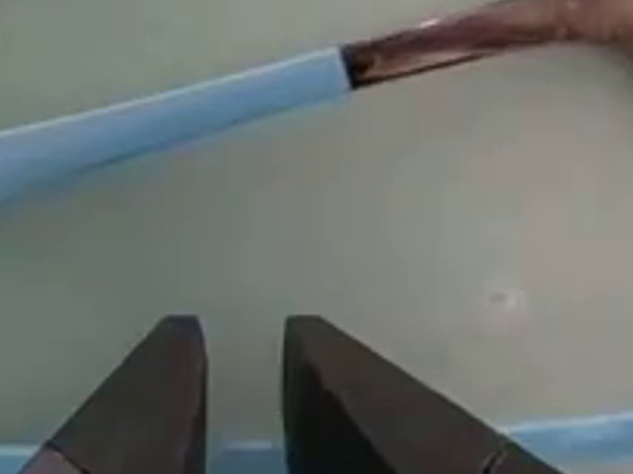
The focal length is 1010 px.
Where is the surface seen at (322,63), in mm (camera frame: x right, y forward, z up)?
(0, 113, 19)

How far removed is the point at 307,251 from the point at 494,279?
0.069 ft

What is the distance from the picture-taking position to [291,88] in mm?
113

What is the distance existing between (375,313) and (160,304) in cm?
2.4

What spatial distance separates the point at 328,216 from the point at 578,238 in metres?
0.028

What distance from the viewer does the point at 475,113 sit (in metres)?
0.116

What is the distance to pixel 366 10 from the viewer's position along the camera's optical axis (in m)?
0.113

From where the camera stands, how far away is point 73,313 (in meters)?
0.112

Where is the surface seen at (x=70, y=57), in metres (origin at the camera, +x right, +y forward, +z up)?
(-0.027, 0.110, 0.020)

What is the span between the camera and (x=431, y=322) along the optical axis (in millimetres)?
117

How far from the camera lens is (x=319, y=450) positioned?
9.2 centimetres

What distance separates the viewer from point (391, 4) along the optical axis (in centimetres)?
11.3

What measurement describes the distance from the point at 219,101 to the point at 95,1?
0.058 ft

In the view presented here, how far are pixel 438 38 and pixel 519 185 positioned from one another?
0.019 meters

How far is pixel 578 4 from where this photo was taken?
0.114 meters

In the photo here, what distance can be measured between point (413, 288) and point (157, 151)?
0.106ft

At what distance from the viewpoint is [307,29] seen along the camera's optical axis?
11.2 centimetres

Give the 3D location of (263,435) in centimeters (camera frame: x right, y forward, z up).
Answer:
(-0.6, 11.6, -2.2)
